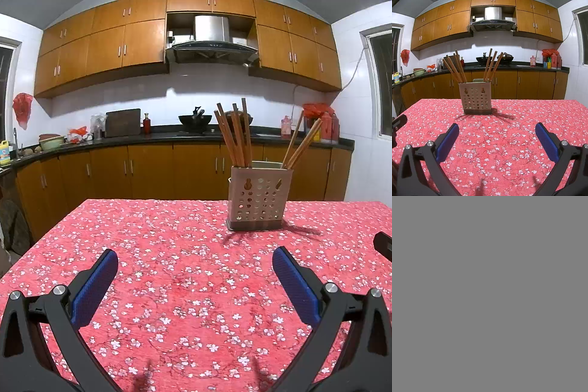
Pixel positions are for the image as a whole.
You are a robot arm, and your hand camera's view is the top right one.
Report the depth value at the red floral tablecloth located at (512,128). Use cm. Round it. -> 31
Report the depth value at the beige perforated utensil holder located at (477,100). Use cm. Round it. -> 38
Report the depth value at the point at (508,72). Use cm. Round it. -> 145
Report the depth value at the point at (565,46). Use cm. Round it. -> 130
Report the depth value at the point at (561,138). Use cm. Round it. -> 22
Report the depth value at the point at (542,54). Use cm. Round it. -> 173
